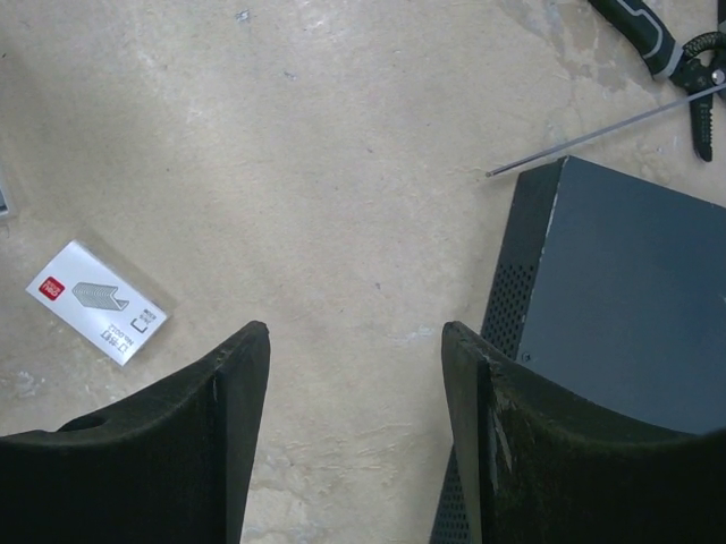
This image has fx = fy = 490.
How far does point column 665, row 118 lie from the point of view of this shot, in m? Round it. Close to 0.30 m.
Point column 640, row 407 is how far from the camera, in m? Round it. Somewhere near 0.25 m.
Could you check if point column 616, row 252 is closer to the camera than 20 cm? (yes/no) No
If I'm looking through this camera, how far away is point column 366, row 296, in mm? Its depth is about 263 mm.
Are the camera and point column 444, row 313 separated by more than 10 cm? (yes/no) Yes
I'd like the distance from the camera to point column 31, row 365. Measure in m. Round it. Roughly 0.23 m from the viewpoint.
